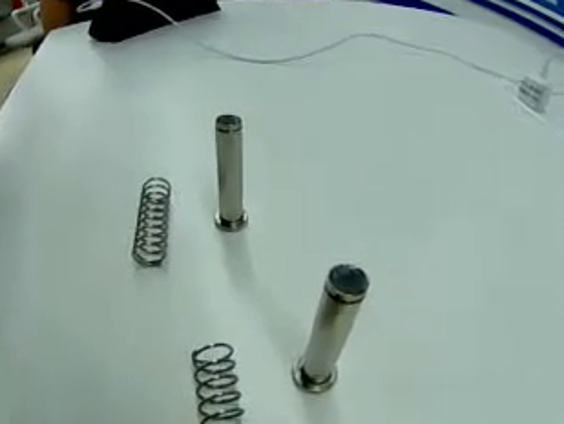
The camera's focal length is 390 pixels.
> Camera distance of point (438, 125)? Answer in a sentence.
Point (438, 125) sits 31.1cm from the camera.
> Tell me if point (243, 311) is nearer to the camera than 30cm. (yes/no)
Yes.
> Hey, which is nearer the camera, point (344, 13) or point (376, 289)? Answer in a sentence.
Point (344, 13) and point (376, 289) differ in depth, and the closer of them is point (376, 289).
> What is the distance between point (511, 139) and point (391, 172), measured point to point? Answer in a sentence.
Between point (511, 139) and point (391, 172), the distance is 17.1cm.
> I want to know how far point (511, 139) is from the camera. Answer in a sentence.
Seen from the camera, point (511, 139) lies at a depth of 31.6cm.
